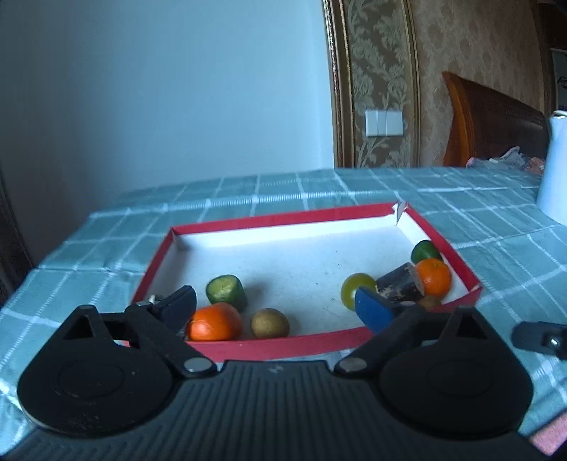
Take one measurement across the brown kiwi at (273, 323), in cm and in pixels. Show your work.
Real size ≈ 3.0 cm
Endpoints: (250, 323), (289, 323)
Size in the image = 289 - 250 = 39 px
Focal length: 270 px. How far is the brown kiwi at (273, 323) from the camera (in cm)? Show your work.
Distance = focal length * real size / size in the image = 270 * 3.0 / 39 = 20.8 cm
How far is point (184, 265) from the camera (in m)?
0.307
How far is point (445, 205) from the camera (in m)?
0.410
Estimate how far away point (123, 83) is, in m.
0.629
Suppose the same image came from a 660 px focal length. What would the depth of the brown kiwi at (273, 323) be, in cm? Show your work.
Distance = focal length * real size / size in the image = 660 * 3.0 / 39 = 50.8 cm
